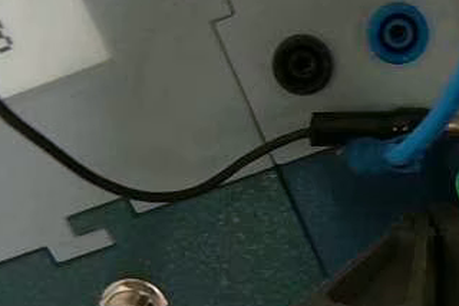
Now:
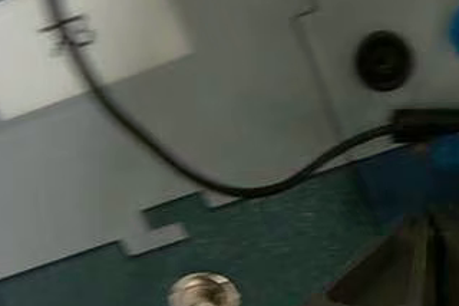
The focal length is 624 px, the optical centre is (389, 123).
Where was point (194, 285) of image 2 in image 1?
[121, 291]
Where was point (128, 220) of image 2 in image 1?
[53, 227]
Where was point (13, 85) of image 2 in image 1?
out of view
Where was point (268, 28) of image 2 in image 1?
[186, 32]
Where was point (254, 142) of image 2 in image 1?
[177, 147]
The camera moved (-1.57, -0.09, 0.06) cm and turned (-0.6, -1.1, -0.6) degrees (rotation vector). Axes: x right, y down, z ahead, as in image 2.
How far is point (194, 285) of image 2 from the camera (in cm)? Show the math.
Match in image 1: (121, 291)
Lens distortion: small
With the camera's turn undone = (121, 291) rotated by (0.6, 1.1, 0.6) degrees = (134, 280)
Parallax in x = 134 - 194 = -60 px
Pixels from centre = 134 - 389 = -255 px
Depth = (focal length * move right - pixels from centre * move ahead) / parallax = (624 * (-1.57) - (-255) * 0.06) / (-60) = (-979.68 - (-15.3)) / (-60) = -964.38 / (-60) = 16.1 cm
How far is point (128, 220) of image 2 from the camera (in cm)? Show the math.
Match in image 1: (53, 227)
Lens distortion: small
With the camera's turn undone = (53, 227) rotated by (0.6, 1.1, 0.6) degrees = (68, 216)
Parallax in x = 68 - 128 = -60 px
Pixels from centre = 68 - 389 = -321 px
Depth = (focal length * move right - pixels from centre * move ahead) / parallax = (624 * (-1.57) - (-321) * 0.06) / (-60) = (-979.68 - (-19.26)) / (-60) = -960.42 / (-60) = 16.0 cm
